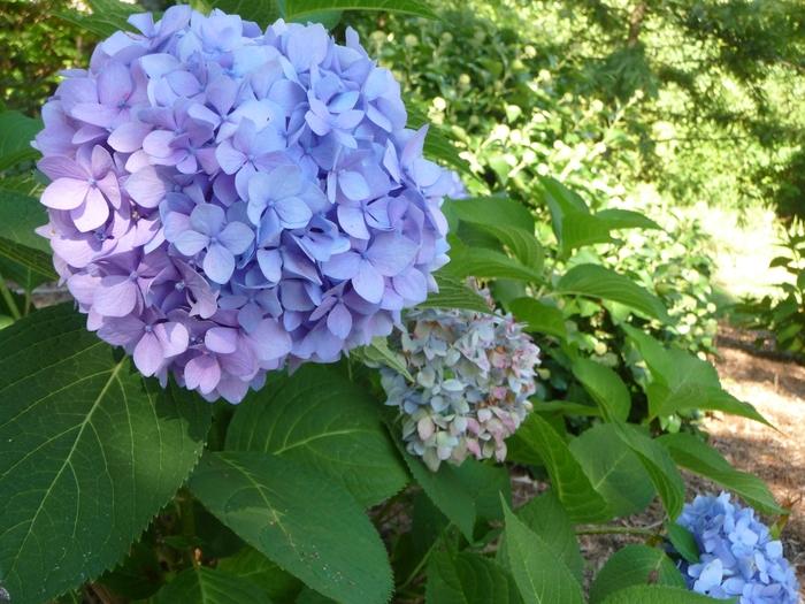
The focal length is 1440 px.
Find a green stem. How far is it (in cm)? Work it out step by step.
Location: (618, 530)
Opposite edges: (576, 530), (659, 535)
Size in pixels = √((659 − 576)² + (535 − 530)²) = 83 px
Physical size ≈ 4.7 cm
Depth = focal length × physical size ÷ size in pixels = 1440 × 4.7 ÷ 83 = 81.5 cm
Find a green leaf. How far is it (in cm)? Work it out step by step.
Location: (321, 432)
Opposite edges: (247, 397), (406, 475)
Size in pixels = √((406 − 247)² + (475 − 397)²) = 177 px
Physical size ≈ 9.0 cm
Depth = focal length × physical size ÷ size in pixels = 1440 × 9.0 ÷ 177 = 73.2 cm
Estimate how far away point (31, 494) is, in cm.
59.9
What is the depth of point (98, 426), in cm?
62.0
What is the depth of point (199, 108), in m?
0.570
